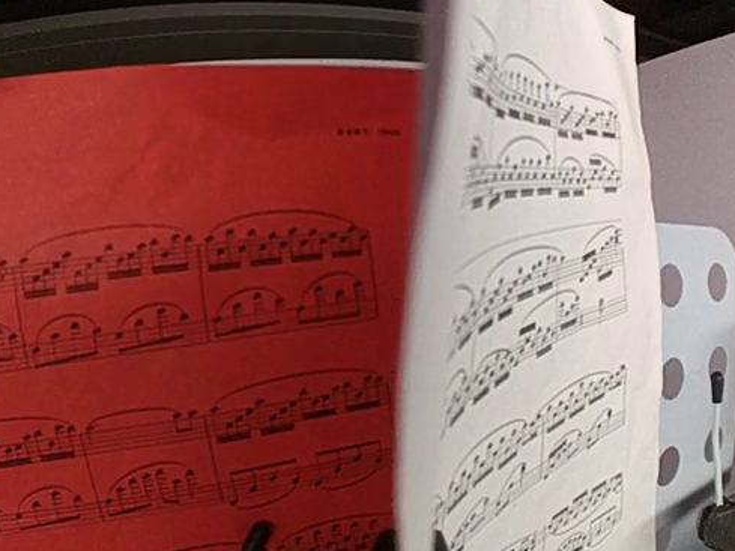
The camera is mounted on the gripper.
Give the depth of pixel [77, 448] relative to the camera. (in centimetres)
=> Depth: 11.8 cm.
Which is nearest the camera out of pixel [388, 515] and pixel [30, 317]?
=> Pixel [30, 317] is closer.
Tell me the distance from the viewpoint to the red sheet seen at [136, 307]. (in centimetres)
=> 12.5 cm from the camera.
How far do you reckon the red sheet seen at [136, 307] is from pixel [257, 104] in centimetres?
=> About 6.5 cm apart.
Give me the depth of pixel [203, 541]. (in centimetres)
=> Estimated at 12.9 cm.
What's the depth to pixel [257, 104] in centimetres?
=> Estimated at 13.7 cm.
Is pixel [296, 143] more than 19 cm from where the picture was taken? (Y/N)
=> N.
